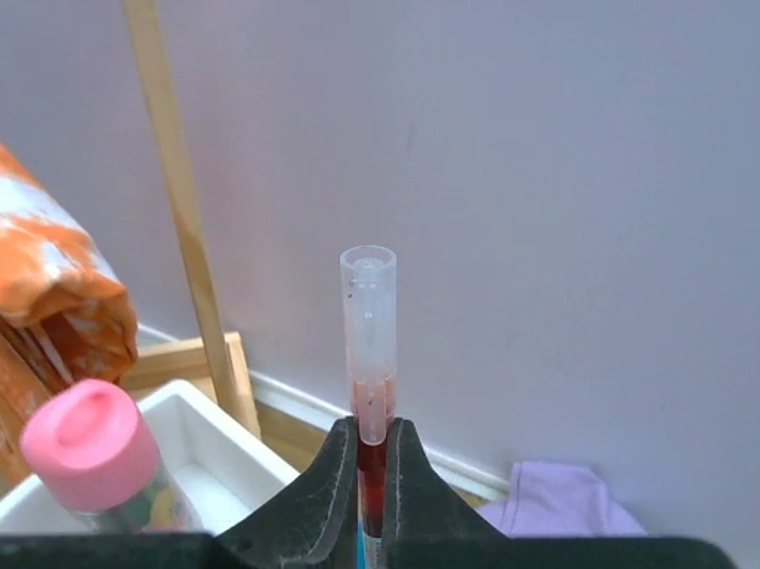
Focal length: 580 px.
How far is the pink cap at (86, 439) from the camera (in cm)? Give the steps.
True size ≈ 4.7 cm
Edges: (54, 398), (131, 495)
Apparent size = √((131 − 54)² + (495 − 398)²) = 124 px
Depth = focal length × true size ÷ apparent size = 580 × 4.7 ÷ 124 = 22.0 cm
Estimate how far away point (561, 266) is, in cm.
43.3
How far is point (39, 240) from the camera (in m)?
0.29
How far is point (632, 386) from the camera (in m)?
0.47
